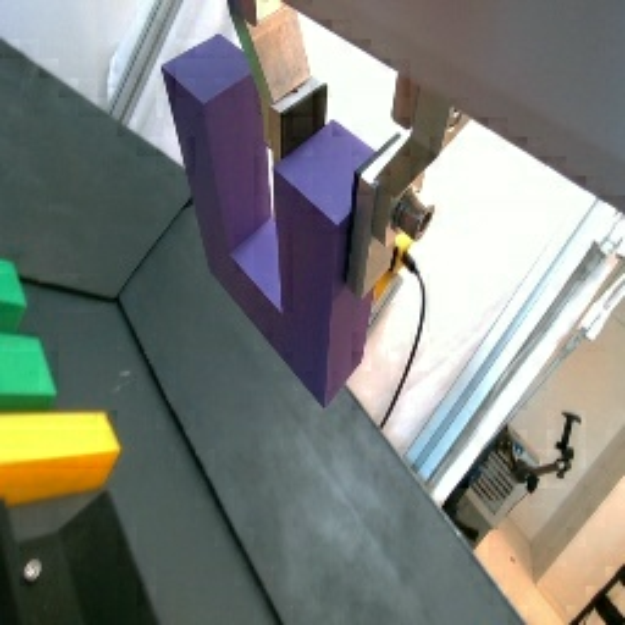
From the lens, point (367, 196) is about 11.0 cm away.
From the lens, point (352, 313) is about 16.0 cm away.
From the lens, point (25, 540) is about 27.8 cm away.
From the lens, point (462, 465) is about 50.8 cm away.
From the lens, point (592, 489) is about 300.2 cm away.
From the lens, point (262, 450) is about 47.2 cm away.
